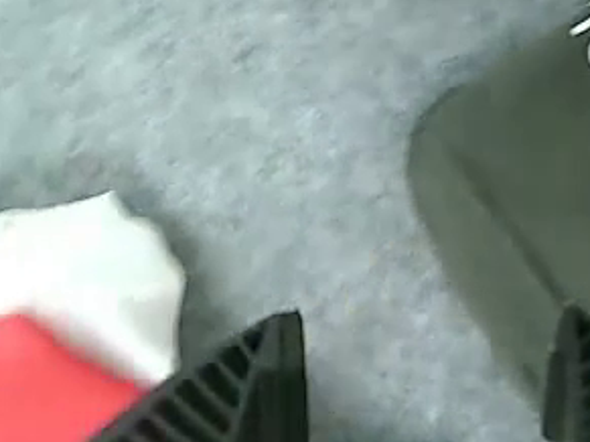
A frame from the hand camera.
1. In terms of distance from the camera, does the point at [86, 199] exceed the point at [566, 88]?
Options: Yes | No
Yes
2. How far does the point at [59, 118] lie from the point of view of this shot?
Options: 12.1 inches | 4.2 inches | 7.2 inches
12.1 inches
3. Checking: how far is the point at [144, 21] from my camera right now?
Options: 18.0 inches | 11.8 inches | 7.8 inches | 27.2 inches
11.8 inches
